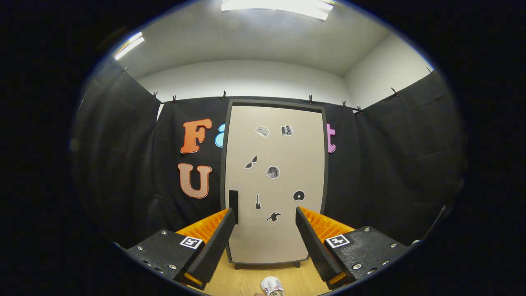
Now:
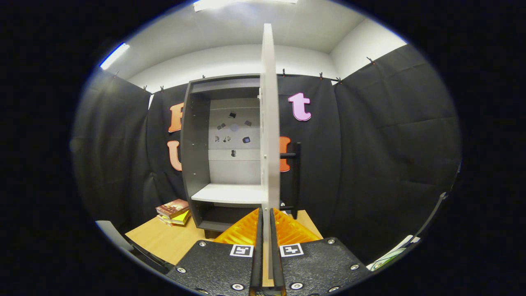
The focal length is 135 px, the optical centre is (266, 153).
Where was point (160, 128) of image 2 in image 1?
[170, 146]
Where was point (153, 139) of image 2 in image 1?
[159, 158]
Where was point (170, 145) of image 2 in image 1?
[182, 168]
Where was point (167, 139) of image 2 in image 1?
[178, 160]
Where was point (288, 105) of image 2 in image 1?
hidden
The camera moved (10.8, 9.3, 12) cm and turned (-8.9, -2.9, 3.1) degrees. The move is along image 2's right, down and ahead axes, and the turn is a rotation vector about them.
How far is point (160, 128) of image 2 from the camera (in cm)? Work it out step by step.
Same point in image 1: (170, 146)
Lens distortion: too large to triangulate
Depth ≈ 100.1 cm
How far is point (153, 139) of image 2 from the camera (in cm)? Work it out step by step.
Same point in image 1: (159, 158)
Lens distortion: too large to triangulate
Depth ≈ 98.9 cm
